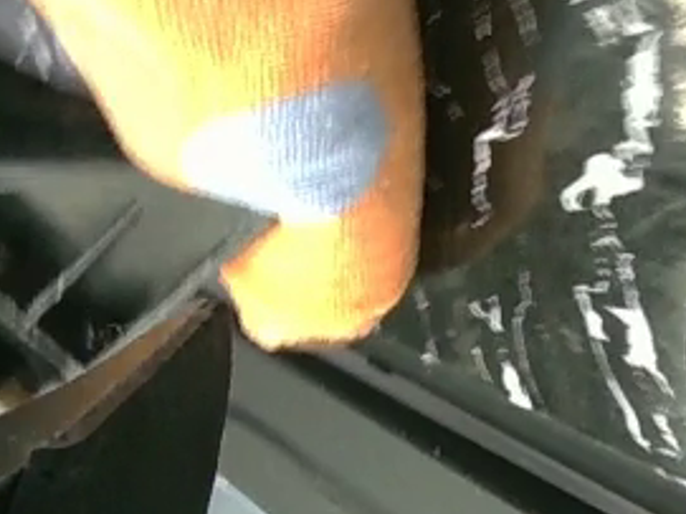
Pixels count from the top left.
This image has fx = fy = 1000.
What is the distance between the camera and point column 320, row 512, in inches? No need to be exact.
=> 17
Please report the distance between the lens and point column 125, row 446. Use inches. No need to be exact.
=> 4
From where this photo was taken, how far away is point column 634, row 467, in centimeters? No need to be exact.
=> 24
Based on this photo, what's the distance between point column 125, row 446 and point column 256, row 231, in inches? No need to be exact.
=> 5
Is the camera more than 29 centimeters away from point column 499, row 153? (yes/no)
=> No
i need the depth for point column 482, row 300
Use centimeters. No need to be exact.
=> 25
